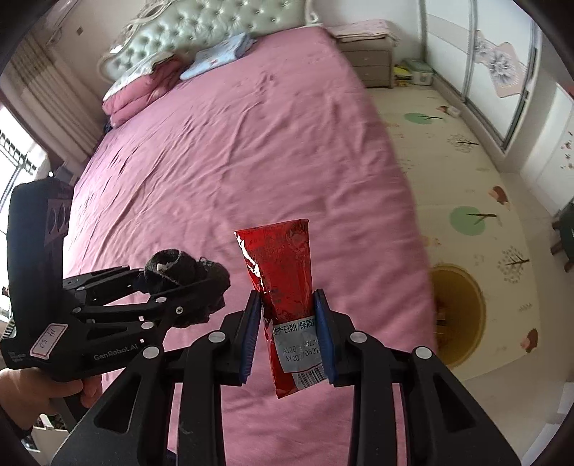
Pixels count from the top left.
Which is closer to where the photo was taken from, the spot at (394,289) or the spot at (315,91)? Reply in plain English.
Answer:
Checking the spot at (394,289) against the spot at (315,91), the one with less depth is the spot at (394,289).
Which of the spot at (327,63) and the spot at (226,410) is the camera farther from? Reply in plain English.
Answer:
Comparing how far the spot at (327,63) and the spot at (226,410) are from the camera, the farther is the spot at (327,63).
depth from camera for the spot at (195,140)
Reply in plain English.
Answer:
Relative to the camera, the spot at (195,140) sits at a depth of 591 mm.
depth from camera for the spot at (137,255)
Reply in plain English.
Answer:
The image puts the spot at (137,255) at a depth of 455 mm.
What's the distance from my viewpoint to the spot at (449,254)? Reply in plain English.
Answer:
From the lens, the spot at (449,254) is about 721 mm away.
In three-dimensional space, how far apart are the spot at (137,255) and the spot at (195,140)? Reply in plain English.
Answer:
From the spot at (137,255) to the spot at (195,140) it is 382 mm.
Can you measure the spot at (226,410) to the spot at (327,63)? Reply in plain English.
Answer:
The estimated distance from the spot at (327,63) to the spot at (226,410) is 1038 mm.
